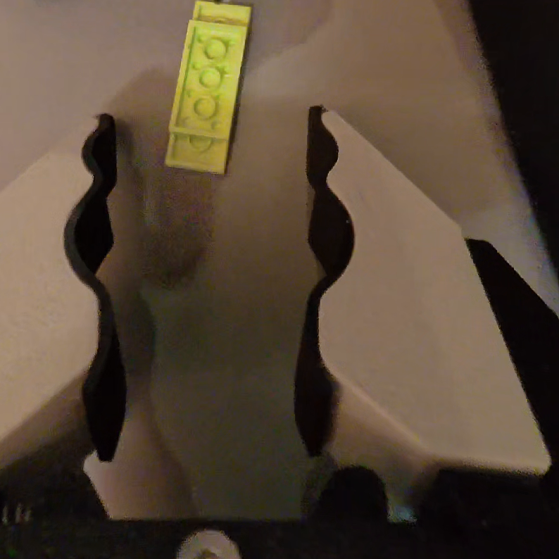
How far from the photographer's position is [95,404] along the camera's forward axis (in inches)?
2.87

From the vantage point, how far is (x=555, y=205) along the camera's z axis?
0.141 meters

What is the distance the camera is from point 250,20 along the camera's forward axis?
5.87 inches

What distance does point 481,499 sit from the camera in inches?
2.64

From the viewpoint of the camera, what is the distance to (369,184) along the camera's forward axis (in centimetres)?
10.7

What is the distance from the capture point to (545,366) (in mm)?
80
